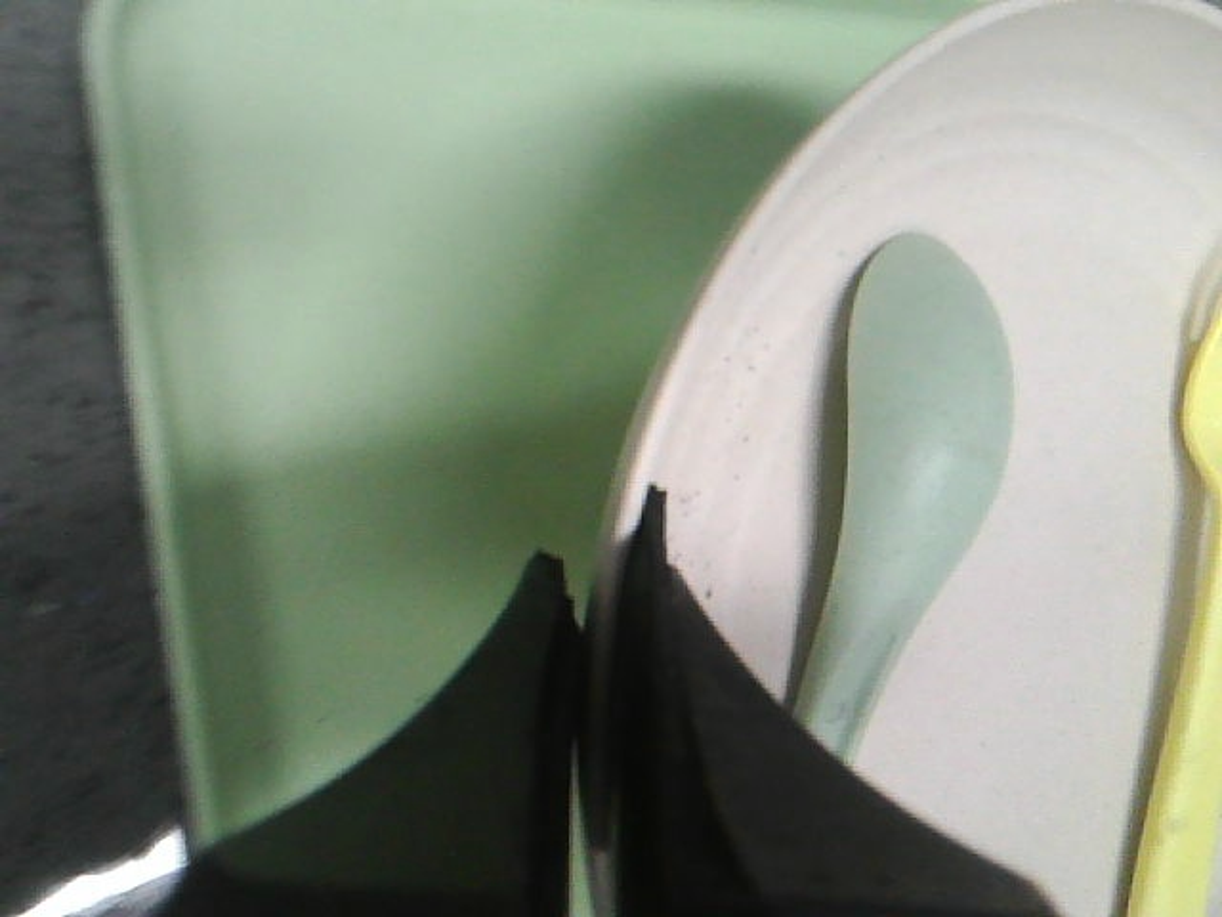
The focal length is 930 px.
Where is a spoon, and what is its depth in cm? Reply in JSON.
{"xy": [930, 390], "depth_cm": 19.0}
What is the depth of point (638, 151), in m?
0.236
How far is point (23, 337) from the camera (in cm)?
16.1
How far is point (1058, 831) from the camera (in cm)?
20.9
